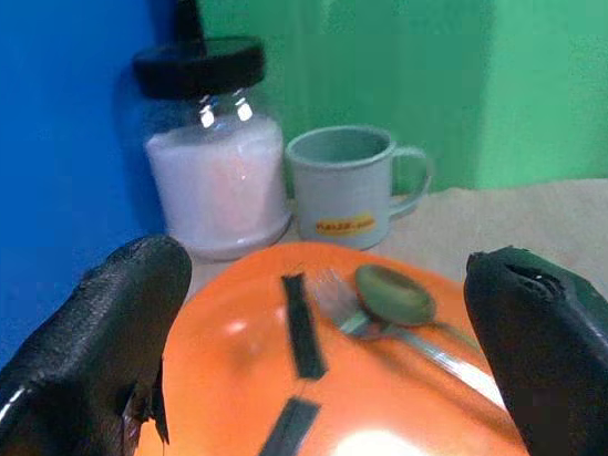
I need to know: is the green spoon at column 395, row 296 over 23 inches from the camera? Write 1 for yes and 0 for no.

0

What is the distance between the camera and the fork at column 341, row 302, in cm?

29.9 centimeters

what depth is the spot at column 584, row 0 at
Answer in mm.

358 millimeters

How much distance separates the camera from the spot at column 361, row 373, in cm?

25.6 centimeters

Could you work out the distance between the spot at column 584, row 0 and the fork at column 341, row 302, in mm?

304 millimeters

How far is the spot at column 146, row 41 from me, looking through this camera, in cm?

35.8 centimeters

